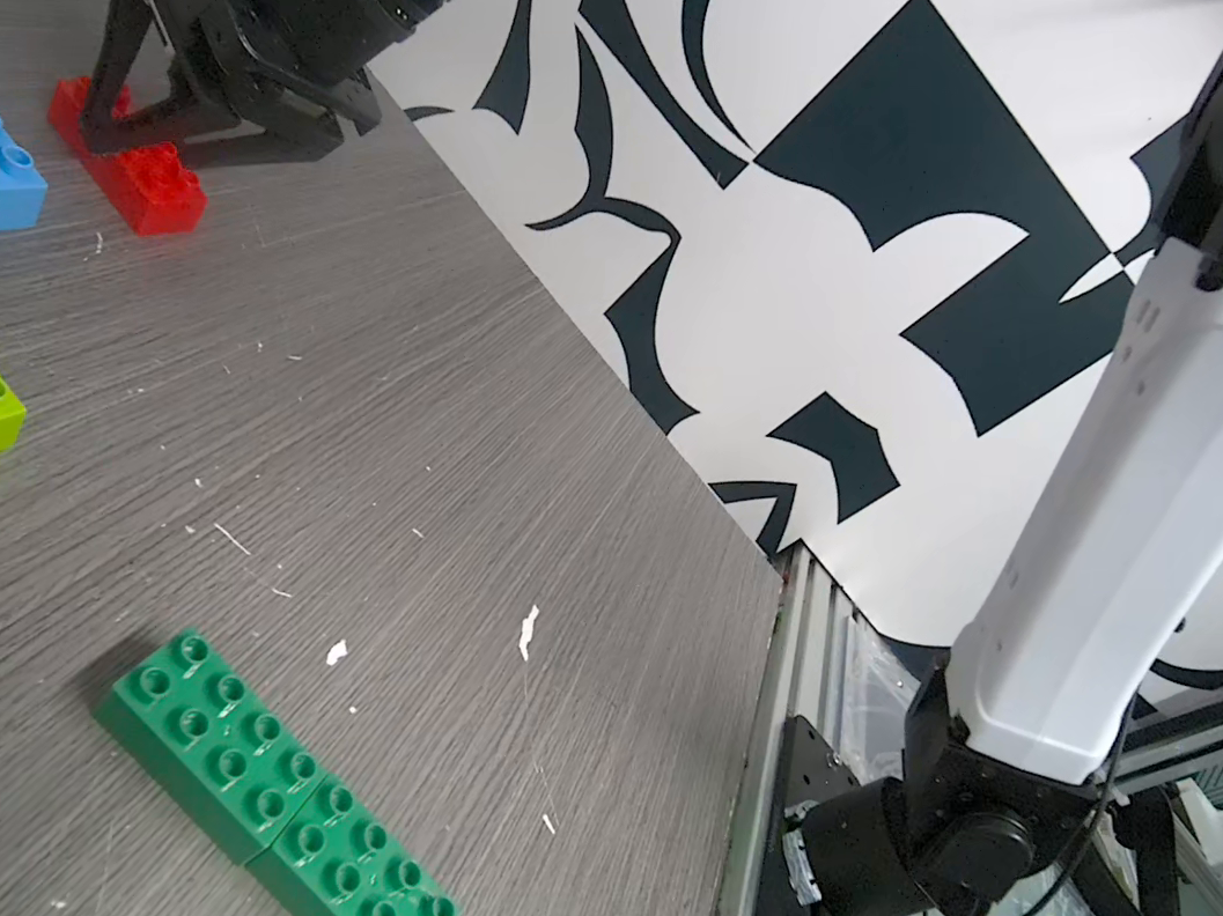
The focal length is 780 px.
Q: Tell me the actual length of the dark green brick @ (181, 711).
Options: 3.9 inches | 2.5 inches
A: 2.5 inches
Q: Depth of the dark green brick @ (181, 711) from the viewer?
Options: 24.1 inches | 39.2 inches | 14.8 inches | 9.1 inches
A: 9.1 inches
